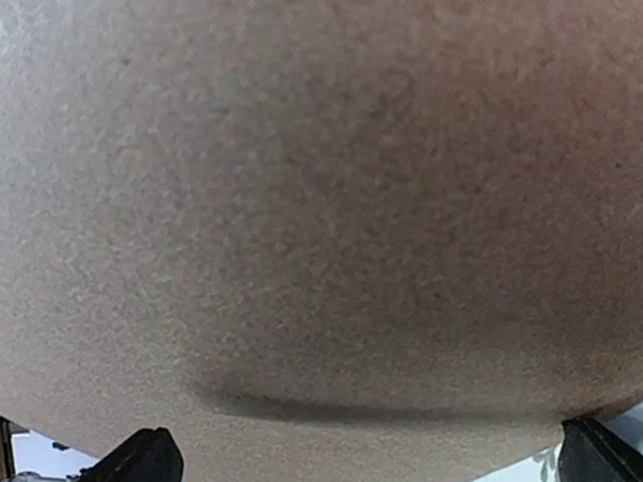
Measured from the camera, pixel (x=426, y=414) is 9.5 cm away.
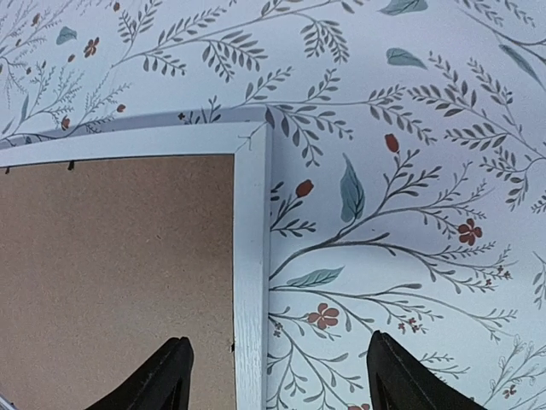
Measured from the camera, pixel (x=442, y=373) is 13.4 cm away.
